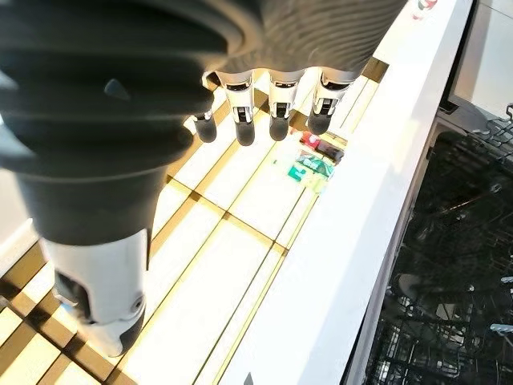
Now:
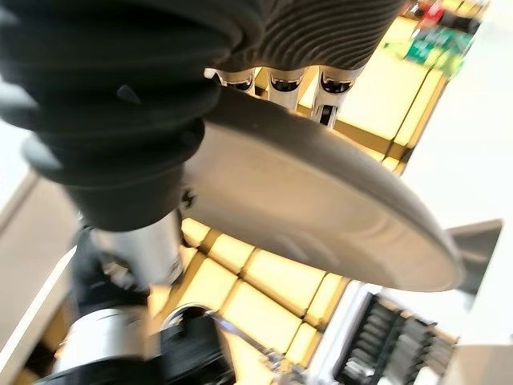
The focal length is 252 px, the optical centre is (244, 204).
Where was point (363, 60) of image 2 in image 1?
on the gripper
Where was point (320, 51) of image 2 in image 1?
on the gripper
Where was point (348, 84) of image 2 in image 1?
on the gripper
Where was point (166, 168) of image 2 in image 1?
on the gripper
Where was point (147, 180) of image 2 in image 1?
on the gripper
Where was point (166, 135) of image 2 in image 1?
on the gripper
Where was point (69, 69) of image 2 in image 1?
on the gripper
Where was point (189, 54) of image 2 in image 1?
on the gripper
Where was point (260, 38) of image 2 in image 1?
on the gripper
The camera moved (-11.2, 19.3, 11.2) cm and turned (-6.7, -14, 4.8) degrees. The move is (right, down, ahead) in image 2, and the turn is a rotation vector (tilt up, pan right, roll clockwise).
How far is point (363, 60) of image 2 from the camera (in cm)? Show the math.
Match in image 1: it moves with the camera, so can't triangulate
Depth: about 9.3 cm
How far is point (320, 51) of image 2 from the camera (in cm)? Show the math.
Match in image 1: it moves with the camera, so can't triangulate
Depth: about 8.3 cm
